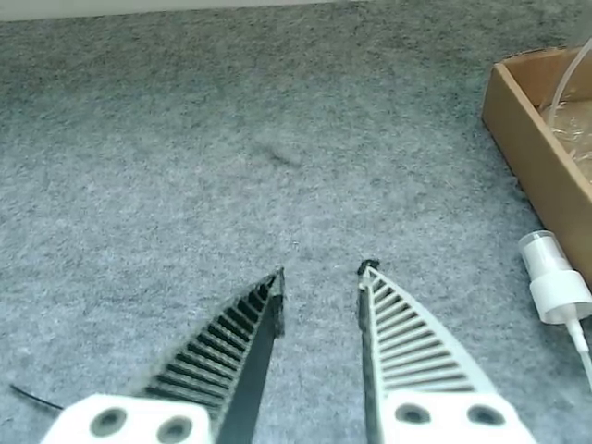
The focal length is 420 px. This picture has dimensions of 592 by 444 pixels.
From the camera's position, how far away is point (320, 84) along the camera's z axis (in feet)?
1.022

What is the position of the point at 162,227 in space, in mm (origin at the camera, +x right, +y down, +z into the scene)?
(-81, 3, 254)

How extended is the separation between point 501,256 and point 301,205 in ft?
0.369

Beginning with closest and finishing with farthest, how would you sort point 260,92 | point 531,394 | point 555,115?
point 531,394
point 555,115
point 260,92

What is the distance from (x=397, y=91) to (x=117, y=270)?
0.220m

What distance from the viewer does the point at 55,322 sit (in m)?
0.226

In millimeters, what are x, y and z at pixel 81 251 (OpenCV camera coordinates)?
(-128, 18, 251)

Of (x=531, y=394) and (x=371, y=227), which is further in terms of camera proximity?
(x=371, y=227)

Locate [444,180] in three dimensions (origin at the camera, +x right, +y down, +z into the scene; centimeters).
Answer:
(8.8, -2.4, 24.9)

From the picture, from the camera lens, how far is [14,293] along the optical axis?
23.9 centimetres

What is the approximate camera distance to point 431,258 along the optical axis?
0.222m

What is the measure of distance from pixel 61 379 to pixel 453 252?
0.210 m

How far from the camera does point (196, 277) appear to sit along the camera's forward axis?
0.759ft

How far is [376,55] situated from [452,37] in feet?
0.202

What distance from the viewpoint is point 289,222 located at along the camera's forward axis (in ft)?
0.804

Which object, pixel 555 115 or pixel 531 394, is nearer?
pixel 531 394

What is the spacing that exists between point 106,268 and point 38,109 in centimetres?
17.6

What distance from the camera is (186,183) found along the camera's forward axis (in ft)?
0.891

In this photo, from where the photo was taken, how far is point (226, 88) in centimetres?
32.2

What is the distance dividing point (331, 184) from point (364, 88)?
0.302 feet

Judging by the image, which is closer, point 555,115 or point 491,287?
point 491,287

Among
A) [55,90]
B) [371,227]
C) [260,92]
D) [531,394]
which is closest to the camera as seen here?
[531,394]

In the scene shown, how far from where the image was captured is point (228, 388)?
0.087 metres
